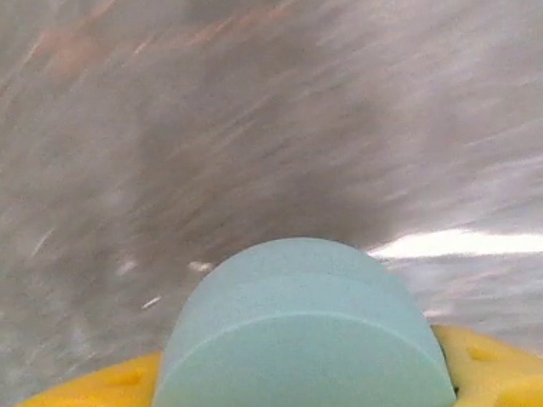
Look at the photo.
Depth estimate for the light blue case located at (300, 346), please.
=> The light blue case located at (300, 346) is at a depth of 6.6 centimetres.
Is point (496, 372) further back in the scene than point (330, 106)?
=> Nope.
distance camera point (136, 26)
=> The estimated depth of point (136, 26) from the camera is 10.7 centimetres.
what is distance of point (523, 32) to the camera
=> Relative to the camera, point (523, 32) sits at a depth of 10.9 centimetres.
